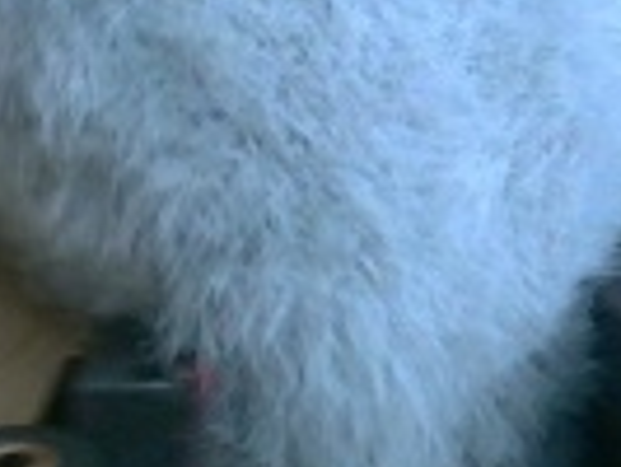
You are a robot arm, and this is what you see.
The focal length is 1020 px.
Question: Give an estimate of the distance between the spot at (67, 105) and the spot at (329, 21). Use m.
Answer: ~0.022 m.

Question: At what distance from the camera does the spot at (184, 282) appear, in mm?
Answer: ~78 mm.

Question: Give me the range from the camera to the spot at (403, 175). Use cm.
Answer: ~8.2 cm.

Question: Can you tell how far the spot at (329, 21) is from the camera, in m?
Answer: ~0.082 m.

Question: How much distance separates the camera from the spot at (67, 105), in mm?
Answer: ~77 mm.

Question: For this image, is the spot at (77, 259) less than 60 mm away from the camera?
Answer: No.

